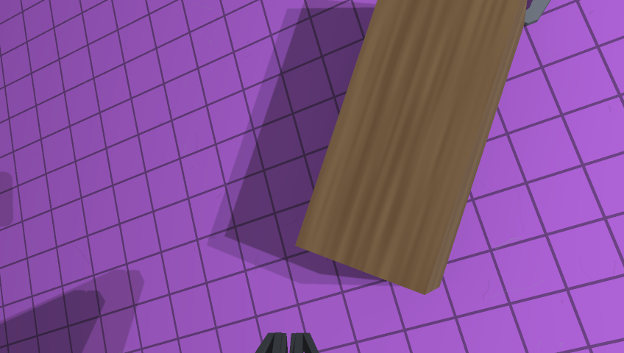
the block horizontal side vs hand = right
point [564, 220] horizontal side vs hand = right
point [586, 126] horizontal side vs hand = right
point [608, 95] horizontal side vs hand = right
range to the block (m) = 0.175
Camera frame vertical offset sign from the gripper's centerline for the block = up
